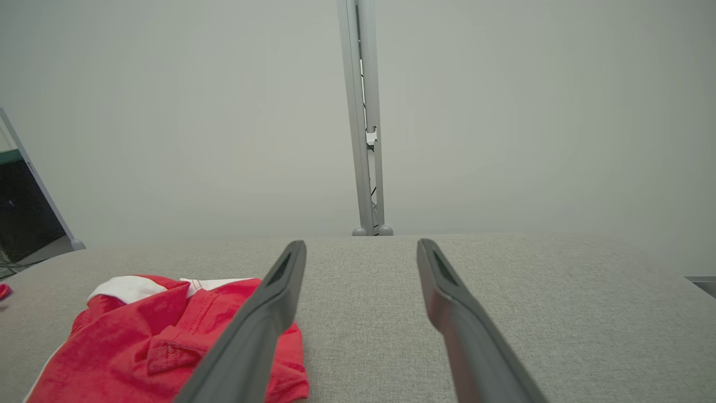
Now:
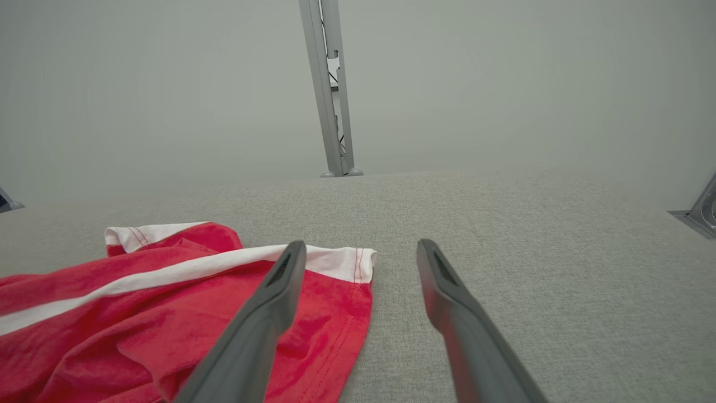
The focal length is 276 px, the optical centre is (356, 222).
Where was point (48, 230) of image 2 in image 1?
[121, 273]
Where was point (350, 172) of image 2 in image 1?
[381, 229]
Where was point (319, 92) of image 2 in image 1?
[357, 158]
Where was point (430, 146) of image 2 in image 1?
[457, 207]
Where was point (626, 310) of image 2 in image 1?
[650, 380]
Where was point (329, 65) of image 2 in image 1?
[367, 137]
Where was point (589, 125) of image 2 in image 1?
[612, 191]
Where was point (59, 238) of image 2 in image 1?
hidden
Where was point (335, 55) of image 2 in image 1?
[374, 129]
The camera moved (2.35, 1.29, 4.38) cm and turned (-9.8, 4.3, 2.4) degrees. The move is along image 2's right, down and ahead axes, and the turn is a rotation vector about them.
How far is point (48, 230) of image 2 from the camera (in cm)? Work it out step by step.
Same point in image 1: (121, 273)
Lens distortion: too large to triangulate
Depth ~ 35.0 cm
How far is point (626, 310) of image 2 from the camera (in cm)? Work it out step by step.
Same point in image 1: (650, 380)
Lens distortion: too large to triangulate
Depth ~ 18.8 cm
